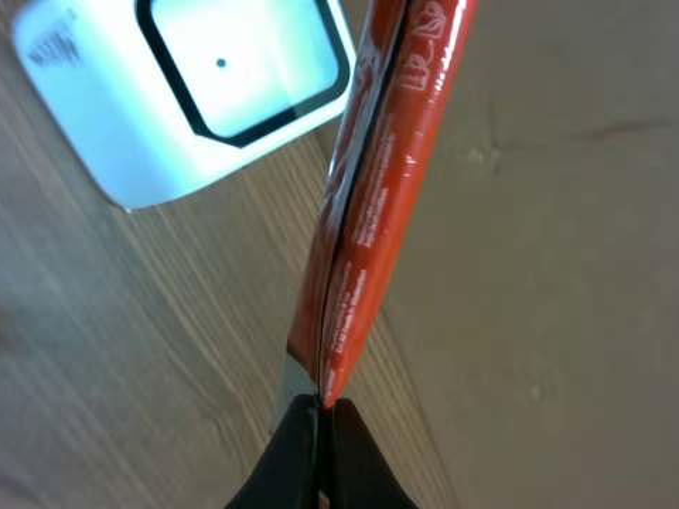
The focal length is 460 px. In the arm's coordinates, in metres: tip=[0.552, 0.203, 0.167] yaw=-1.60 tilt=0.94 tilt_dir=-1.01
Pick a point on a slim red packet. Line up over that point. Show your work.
Slim red packet: at (415, 30)
Going straight down, the gripper lands at: (54, 338)
Error right in the image: about -0.009 m (measured in the arm's xy plane; from this camera angle, the point appears right of the landing spot)
Error up in the image: about 0.070 m
Image right, in the arm's axes = (cos(yaw), sin(yaw)) = (cos(-1.60), sin(-1.60)) = (-0.029, -1.000)
Image up, in the arm's axes = (-sin(yaw), cos(yaw)) = (1.000, -0.029)
Move = error right * image right + error up * image up = -0.009 * (-0.029, -1.000) + 0.070 * (1.000, -0.029) = (0.070, 0.007) m
Target = tip + move = (0.552, 0.203) + (0.070, 0.007) = (0.622, 0.210) m
Length of the move = sqrt(0.070^2 + 0.007^2) = 0.070 m
Lined up to begin with (within 0.02 m)? 0.070 >= 0.02, so no
